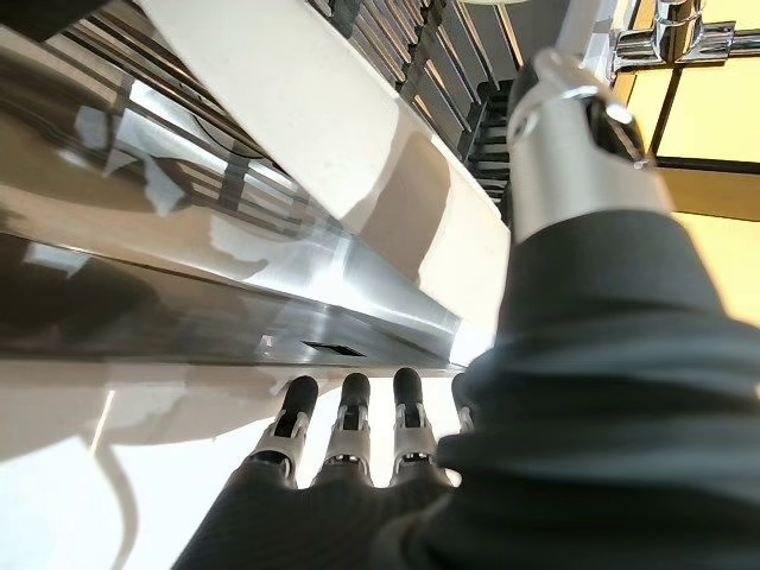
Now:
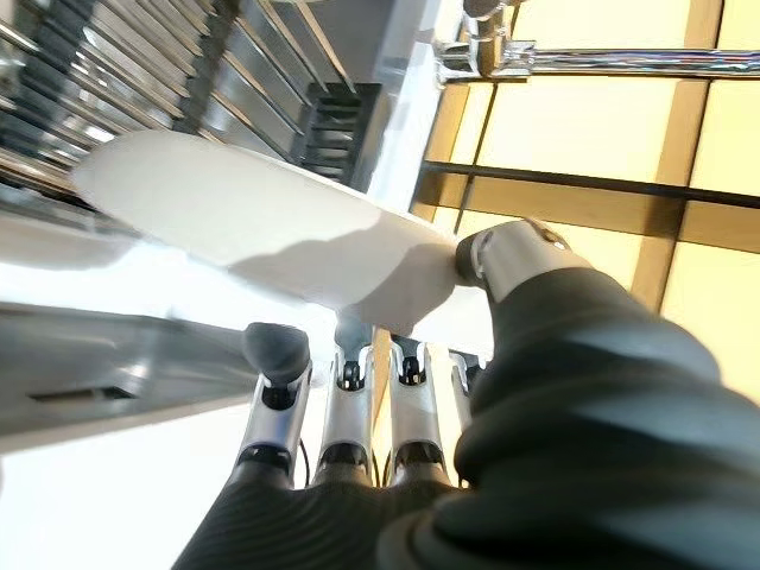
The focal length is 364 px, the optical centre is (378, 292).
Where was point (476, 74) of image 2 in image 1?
[659, 60]
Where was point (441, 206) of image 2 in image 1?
hidden
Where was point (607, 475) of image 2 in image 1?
on the gripper
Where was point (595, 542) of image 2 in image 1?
on the gripper
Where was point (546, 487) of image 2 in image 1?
on the gripper
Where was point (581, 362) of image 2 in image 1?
on the gripper
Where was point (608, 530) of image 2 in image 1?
on the gripper
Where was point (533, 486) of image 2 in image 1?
on the gripper
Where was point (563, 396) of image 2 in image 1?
on the gripper
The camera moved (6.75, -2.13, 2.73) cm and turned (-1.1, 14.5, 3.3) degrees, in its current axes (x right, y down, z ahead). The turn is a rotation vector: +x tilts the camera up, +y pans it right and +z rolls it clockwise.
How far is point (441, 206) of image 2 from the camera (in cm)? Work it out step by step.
Match in image 1: hidden, so can't triangulate
Estimated depth: about 46.1 cm
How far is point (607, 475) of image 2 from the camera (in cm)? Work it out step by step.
Match in image 1: it moves with the camera, so can't triangulate
Estimated depth: about 4.3 cm
